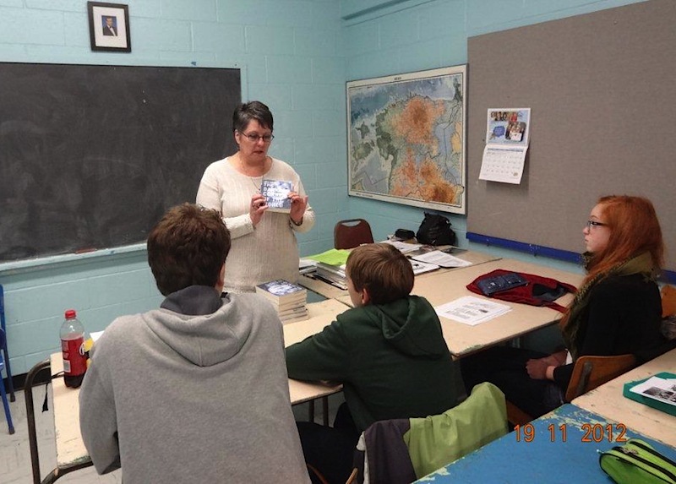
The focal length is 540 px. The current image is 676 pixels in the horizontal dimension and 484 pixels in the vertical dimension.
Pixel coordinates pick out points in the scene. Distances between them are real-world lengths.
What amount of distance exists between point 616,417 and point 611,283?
1.67ft

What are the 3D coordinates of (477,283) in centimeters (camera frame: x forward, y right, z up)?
(264, 68, -20)

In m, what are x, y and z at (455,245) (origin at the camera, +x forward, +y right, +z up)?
(3.60, 0.78, -0.02)

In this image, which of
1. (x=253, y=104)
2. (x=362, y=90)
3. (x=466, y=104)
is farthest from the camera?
(x=362, y=90)

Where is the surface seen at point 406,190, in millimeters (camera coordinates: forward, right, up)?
(3920, 495, 371)

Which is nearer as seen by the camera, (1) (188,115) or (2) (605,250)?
(2) (605,250)

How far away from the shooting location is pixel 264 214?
2.56 m

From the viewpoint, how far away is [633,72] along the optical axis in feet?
8.23

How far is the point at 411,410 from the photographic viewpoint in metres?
1.61

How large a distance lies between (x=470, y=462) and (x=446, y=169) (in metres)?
2.49

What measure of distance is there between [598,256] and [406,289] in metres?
0.83

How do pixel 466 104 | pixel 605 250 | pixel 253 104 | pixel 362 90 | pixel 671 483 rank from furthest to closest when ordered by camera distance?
1. pixel 362 90
2. pixel 466 104
3. pixel 253 104
4. pixel 605 250
5. pixel 671 483

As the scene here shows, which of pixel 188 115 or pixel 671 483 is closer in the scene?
pixel 671 483

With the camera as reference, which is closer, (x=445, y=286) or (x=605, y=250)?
(x=605, y=250)

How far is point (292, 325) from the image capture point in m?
2.21

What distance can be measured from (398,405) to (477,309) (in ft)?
2.97

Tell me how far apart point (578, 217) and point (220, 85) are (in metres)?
2.48

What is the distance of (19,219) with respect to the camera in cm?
324

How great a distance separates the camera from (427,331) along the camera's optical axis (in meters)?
1.60

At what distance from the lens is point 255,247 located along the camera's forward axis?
255cm

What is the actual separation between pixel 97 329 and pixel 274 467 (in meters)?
2.77

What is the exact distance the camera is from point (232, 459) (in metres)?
1.18

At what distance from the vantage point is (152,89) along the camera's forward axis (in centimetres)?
354
